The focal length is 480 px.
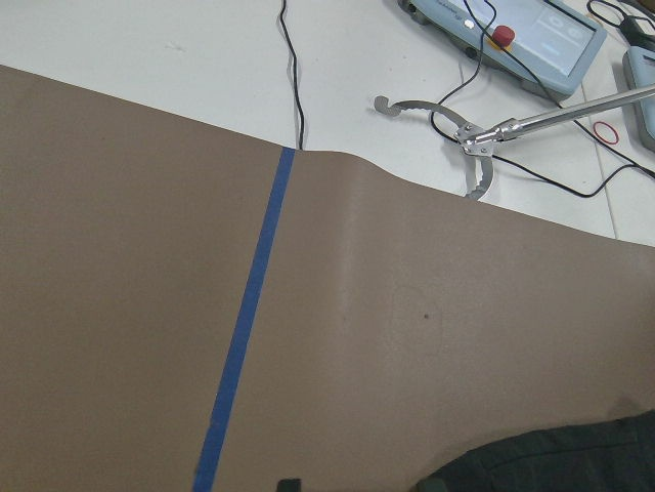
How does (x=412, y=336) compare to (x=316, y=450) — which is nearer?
(x=316, y=450)

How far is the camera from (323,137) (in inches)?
21.21

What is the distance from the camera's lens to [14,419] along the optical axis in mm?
242

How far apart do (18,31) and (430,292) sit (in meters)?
0.506

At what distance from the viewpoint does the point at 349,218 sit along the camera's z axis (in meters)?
0.357

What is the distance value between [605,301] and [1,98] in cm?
47.7

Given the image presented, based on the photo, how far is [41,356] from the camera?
26.0 centimetres

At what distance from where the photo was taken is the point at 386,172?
386 mm

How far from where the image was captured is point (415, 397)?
30.0cm

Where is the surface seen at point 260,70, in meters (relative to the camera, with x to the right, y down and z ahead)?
(-0.080, -0.212, 0.565)

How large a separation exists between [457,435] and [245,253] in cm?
17.9

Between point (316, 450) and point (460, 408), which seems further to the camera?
point (460, 408)

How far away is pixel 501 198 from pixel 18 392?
50.0 centimetres

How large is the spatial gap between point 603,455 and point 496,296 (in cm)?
12.1

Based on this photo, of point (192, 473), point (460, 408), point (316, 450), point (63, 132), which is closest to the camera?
point (192, 473)

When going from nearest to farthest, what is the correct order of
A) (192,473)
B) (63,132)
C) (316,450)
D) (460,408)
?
(192,473), (316,450), (460,408), (63,132)

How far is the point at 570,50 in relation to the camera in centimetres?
70.5

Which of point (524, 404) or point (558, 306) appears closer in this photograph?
point (524, 404)

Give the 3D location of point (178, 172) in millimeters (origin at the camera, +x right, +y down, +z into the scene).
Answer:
(-107, -54, 340)

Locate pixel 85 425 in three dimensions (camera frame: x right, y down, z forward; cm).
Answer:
(-12.7, 9.3, 24.8)

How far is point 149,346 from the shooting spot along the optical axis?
276mm

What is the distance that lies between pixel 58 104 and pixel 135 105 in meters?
0.052

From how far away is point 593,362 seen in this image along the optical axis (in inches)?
13.66
